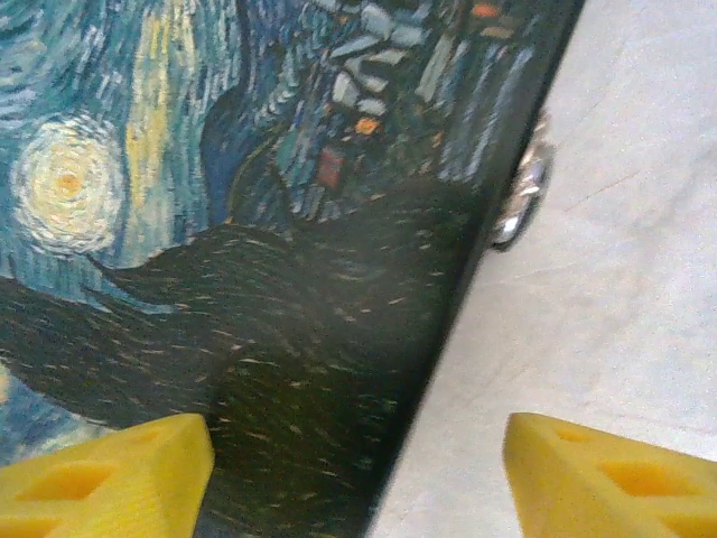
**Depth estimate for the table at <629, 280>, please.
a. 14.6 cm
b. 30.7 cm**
a

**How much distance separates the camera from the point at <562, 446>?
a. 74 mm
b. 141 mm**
a

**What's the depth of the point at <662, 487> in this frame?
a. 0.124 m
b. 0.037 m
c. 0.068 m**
c

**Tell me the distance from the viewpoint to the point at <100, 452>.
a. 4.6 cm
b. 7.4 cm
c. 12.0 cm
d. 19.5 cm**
b

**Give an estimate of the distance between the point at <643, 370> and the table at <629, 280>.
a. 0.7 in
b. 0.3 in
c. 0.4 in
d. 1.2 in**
d

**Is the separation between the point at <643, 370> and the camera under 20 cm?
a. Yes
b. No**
a

